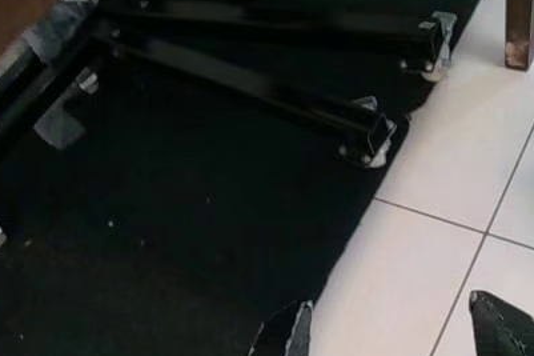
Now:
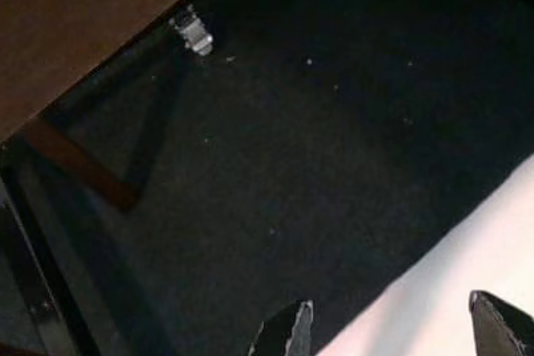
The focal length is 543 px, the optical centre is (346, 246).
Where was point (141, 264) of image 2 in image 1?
out of view
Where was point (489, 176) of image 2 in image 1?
[308, 289]
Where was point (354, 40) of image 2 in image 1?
[148, 191]
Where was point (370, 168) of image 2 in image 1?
[196, 316]
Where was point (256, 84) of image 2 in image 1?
[61, 262]
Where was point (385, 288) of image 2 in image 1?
out of view
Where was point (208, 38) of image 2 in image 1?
out of view
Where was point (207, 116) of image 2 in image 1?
[16, 310]
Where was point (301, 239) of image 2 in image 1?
out of view
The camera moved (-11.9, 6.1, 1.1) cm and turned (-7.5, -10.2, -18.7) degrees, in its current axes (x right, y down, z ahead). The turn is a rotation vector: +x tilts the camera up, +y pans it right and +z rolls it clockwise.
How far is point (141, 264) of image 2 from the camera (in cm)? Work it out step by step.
Match in image 1: out of view, so can't triangulate
Estimated depth ≈ 87.0 cm
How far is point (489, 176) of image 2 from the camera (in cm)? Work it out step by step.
Match in image 1: (308, 289)
Lens distortion: small
With the camera's turn undone = (308, 289) rotated by (7.5, 10.2, 18.7) degrees = (403, 220)
Shift in x = 403 - 489 = -86 px
Pixels from centre = 403 - 346 = 57 px
Depth = (focal length · move right - pixels from centre · move ahead) / shift = (543 · (-11.9) - 57 · 1.1) / (-86) = (-6461.7 - 62.7) / (-86) = -6524.4 / (-86) = 75.9 cm
